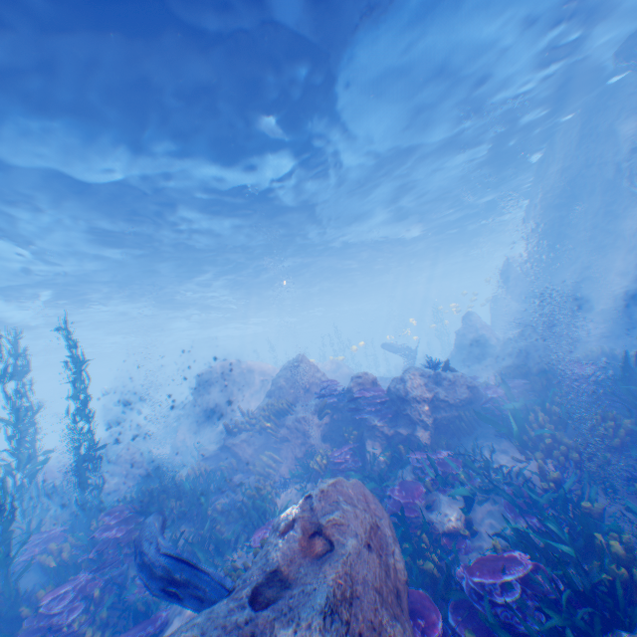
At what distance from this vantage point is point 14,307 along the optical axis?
2292cm

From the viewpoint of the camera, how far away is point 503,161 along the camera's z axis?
17.9 meters

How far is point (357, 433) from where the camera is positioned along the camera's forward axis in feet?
34.6

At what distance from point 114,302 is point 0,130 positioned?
19.8 metres

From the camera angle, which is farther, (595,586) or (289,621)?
(595,586)

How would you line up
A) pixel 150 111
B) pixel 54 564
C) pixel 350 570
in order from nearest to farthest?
pixel 350 570, pixel 54 564, pixel 150 111

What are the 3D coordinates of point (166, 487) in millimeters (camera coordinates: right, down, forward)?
(-5324, 5918, 11172)

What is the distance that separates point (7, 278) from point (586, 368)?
27336 millimetres

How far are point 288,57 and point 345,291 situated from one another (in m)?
36.8

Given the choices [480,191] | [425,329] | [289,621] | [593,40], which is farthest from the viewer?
[425,329]

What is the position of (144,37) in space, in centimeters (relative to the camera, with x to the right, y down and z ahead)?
(-419, -679, 769)

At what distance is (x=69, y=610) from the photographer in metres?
6.65

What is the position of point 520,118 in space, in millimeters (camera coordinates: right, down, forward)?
(9072, -8982, 14336)

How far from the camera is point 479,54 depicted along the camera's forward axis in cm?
1038

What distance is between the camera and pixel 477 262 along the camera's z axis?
152 ft

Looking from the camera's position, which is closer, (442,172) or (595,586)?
(595,586)

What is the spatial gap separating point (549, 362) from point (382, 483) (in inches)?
336

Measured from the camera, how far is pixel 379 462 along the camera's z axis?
9320 millimetres

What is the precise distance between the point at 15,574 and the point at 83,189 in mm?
12731

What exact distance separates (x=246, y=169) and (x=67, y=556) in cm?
1415

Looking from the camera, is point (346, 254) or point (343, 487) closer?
point (343, 487)

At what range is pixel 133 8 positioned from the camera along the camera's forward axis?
708cm

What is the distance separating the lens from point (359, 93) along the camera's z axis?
10836mm
